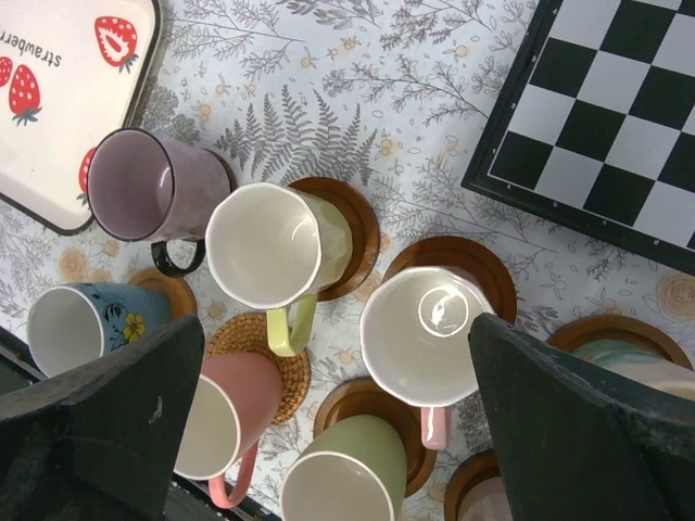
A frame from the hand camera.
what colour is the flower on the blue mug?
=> yellow
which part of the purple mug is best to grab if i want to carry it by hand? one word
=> handle
Quick one: depth of the spot at pixel 387,251? Roughly is fine. Don't use digits.
=> Forty-one centimetres.
Which is nearer to us in this shot, the spot at pixel 219,445 or the purple cup @ 140,185?
=> The spot at pixel 219,445.
Less than 87 centimetres from the camera: is that where the woven coaster @ 295,382 is? Write 1 for yes and 0 for no.
=> 1
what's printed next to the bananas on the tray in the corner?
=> they're strawberries, with the word strawberry
Can you see whether the spot at pixel 223,51 or the spot at pixel 328,460 is farther from the camera?
=> The spot at pixel 223,51.
